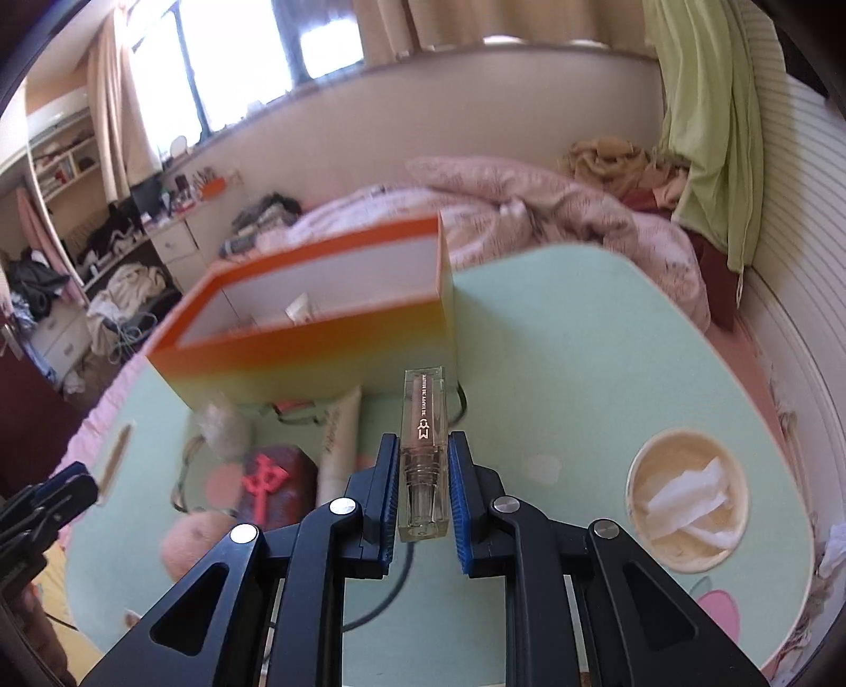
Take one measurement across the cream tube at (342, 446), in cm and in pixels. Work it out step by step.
True size ≈ 1.9 cm
Opposite edges: (323, 444), (358, 449)
Size in the image = sqrt((358 - 323)^2 + (449 - 444)^2) = 35 px
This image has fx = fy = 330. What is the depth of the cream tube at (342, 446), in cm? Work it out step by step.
Distance from the camera = focal length * true size / size in the image = 330 * 1.9 / 35 = 17.9 cm
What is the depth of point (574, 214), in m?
0.352
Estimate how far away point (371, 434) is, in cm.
18.7
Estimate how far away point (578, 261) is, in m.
0.276
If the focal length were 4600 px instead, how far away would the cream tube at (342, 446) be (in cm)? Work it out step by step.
Distance from the camera = focal length * true size / size in the image = 4600 * 1.9 / 35 = 249.7 cm
